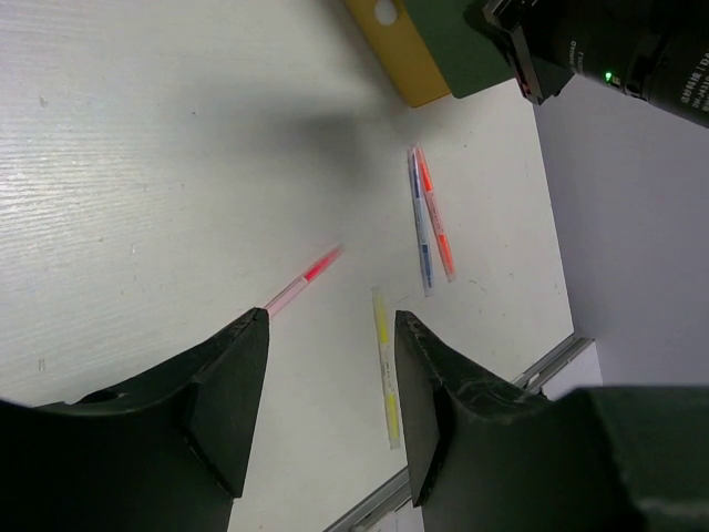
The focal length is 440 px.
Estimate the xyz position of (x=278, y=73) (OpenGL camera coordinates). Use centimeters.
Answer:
(-5.5, 16.2, -35.6)

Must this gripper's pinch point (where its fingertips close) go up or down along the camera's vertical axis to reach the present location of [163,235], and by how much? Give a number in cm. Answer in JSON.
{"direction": "up", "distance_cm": 4.0}

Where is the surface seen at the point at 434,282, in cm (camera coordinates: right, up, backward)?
(9.4, -1.3, -46.4)

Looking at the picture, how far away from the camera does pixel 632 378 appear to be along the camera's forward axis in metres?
0.68

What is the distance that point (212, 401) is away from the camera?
0.09 metres

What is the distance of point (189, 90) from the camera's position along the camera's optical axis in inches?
12.09

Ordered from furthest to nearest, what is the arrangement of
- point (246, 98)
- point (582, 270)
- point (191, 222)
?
point (582, 270), point (246, 98), point (191, 222)

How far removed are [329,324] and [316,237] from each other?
7.4 centimetres

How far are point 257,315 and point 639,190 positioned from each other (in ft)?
2.14

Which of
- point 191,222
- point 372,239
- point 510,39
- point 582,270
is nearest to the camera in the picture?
point 510,39

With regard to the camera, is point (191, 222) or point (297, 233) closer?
point (191, 222)

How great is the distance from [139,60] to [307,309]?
215 millimetres

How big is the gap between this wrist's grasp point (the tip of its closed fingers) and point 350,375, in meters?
0.25

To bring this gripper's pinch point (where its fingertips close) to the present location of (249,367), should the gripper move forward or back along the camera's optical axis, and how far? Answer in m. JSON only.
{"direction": "back", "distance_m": 0.028}

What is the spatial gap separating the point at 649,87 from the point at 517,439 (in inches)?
8.46

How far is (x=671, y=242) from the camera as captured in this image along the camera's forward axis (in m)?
0.59

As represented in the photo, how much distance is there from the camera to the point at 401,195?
17.33 inches

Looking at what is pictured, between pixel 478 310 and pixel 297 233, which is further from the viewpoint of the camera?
pixel 478 310

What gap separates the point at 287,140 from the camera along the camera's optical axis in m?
0.36

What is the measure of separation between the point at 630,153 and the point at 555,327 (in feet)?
0.87

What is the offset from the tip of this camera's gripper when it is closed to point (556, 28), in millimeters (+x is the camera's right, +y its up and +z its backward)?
(110, 137, -64)

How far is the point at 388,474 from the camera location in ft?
1.33

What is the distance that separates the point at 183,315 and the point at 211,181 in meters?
0.10

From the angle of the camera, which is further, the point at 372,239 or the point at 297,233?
the point at 372,239

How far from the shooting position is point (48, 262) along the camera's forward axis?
248 mm

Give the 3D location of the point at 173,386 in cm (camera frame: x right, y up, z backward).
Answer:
(-3.3, -2.2, -8.2)

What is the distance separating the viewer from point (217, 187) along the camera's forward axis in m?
0.32
